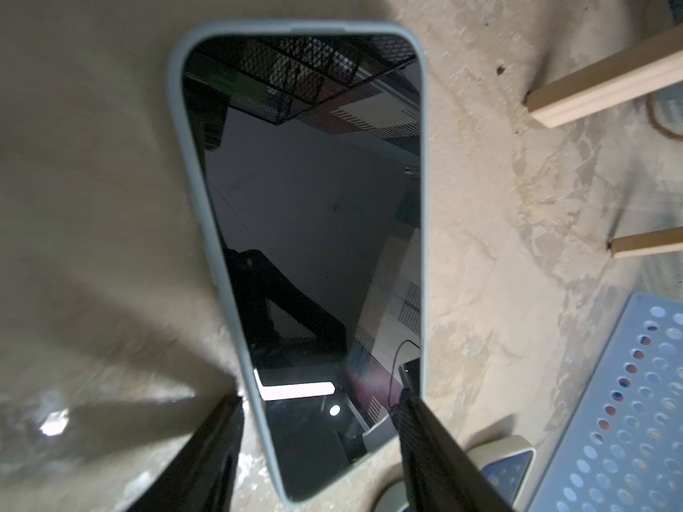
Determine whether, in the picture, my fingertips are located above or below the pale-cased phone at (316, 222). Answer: Below
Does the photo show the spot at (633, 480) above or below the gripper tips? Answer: Below
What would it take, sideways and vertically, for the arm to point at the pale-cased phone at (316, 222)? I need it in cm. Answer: Left 0 cm / up 6 cm
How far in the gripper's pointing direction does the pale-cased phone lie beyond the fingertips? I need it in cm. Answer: 2 cm
